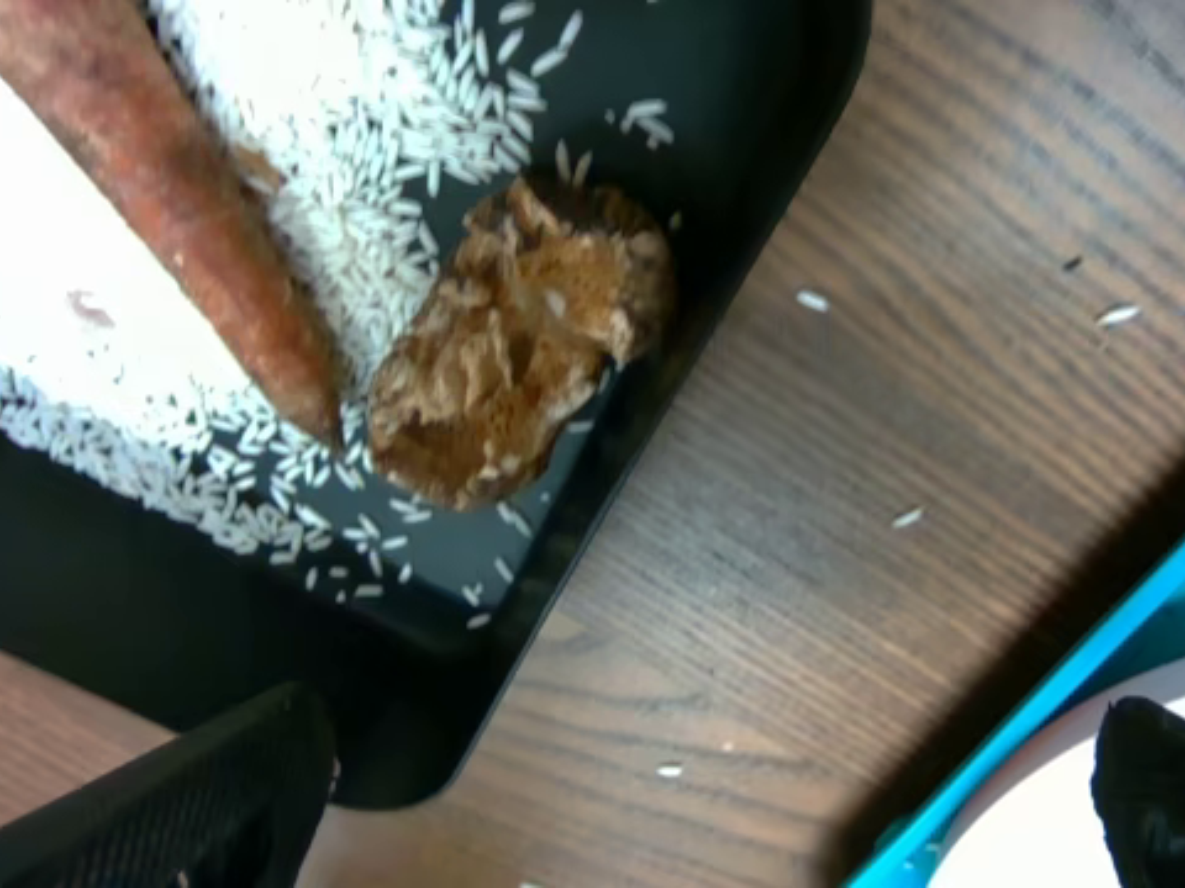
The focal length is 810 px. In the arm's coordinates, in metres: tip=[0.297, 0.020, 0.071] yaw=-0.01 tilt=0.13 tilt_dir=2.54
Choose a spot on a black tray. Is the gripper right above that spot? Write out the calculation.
Black tray: at (85, 583)
Going straight down, the gripper lands at: (751, 467)
Error right in the picture ≈ -0.141 m
Error up in the picture ≈ -0.025 m
Picture right, in the arm's axes = (cos(yaw), sin(yaw)) = (cos(-0.01), sin(-0.01)) = (1.000, -0.010)
Picture up, in the arm's axes = (-sin(yaw), cos(yaw)) = (0.010, 1.000)
Move = error right × picture right + error up × picture up = -0.141 × (1.000, -0.010) + (-0.025) × (0.010, 1.000) = (-0.141, -0.024) m
New position = tip + move = (0.297, 0.020) + (-0.141, -0.024) = (0.156, -0.004) m
Distance to move = √((-0.141)² + (-0.024)²) = 0.143 m
Lined up (within 0.02 m)? 0.143 ≥ 0.02, so no
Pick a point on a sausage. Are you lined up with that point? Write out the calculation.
Sausage: at (67, 48)
Going straight down, the gripper lands at: (751, 467)
Error right in the picture ≈ -0.108 m
Error up in the picture ≈ 0.077 m
Picture right, in the arm's axes = (cos(yaw), sin(yaw)) = (cos(-0.01), sin(-0.01)) = (1.000, -0.010)
Picture up, in the arm's axes = (-sin(yaw), cos(yaw)) = (0.010, 1.000)
Move = error right × picture right + error up × picture up = -0.108 × (1.000, -0.010) + 0.077 × (0.010, 1.000) = (-0.107, 0.078) m
New position = tip + move = (0.297, 0.020) + (-0.107, 0.078) = (0.190, 0.098) m
Distance to move = √((-0.107)² + 0.078²) = 0.132 m
Lined up (within 0.02 m)? 0.132 ≥ 0.02, so no
